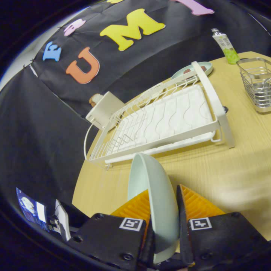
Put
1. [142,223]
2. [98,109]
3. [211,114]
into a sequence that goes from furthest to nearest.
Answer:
[98,109], [211,114], [142,223]

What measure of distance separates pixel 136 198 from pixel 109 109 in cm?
58.1

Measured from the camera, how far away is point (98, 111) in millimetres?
581

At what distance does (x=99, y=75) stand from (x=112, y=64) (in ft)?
0.481

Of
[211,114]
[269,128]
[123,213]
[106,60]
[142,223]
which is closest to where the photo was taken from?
[142,223]

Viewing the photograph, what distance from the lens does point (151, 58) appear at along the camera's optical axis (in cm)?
60.5

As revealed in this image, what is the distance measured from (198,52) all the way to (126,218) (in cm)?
82.4

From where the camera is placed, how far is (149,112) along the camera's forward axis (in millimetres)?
440

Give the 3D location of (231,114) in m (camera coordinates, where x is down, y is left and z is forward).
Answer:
(-0.056, -0.201, 0.197)

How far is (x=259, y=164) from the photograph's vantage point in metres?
0.102

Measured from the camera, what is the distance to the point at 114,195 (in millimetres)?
304

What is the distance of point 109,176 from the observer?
388 millimetres

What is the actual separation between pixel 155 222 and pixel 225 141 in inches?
7.63

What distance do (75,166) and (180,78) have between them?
104.0 cm

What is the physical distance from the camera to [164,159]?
257 mm

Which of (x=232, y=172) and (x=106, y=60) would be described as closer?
(x=232, y=172)

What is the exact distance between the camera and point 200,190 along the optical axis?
0.155 meters

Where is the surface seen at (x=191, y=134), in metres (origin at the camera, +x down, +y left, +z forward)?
(-0.002, -0.078, 0.157)

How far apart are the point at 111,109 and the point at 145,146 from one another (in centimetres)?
49.2

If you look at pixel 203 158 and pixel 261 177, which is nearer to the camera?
pixel 261 177

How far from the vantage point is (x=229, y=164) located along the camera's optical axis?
0.475ft

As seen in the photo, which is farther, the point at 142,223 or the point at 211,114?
the point at 211,114

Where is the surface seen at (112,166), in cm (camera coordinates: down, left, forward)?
(11.9, 8.4, 40.7)
